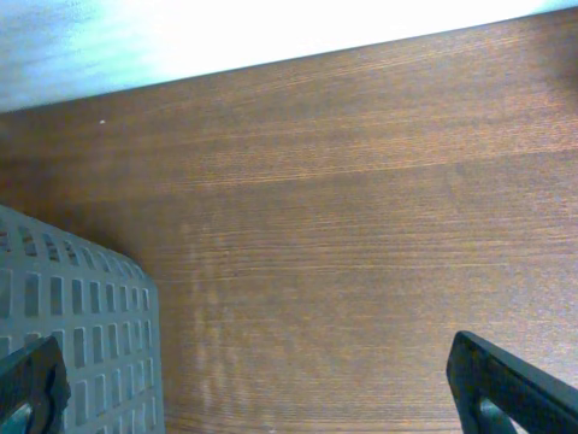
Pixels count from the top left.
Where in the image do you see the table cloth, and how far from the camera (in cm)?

no table cloth in this image

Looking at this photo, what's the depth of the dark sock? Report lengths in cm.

not in the image

